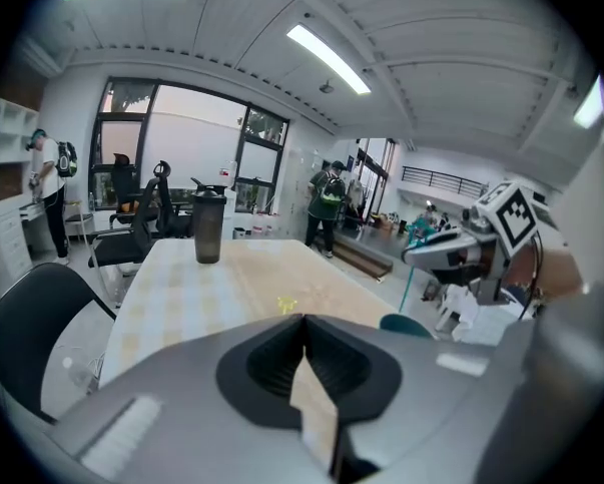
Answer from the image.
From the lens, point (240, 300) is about 29.7 cm away.
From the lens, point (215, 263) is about 40.2 cm away.
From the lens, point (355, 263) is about 257.7 cm away.
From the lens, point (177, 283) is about 28.1 cm away.
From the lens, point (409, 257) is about 18.9 cm away.
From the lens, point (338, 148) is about 356.2 cm away.
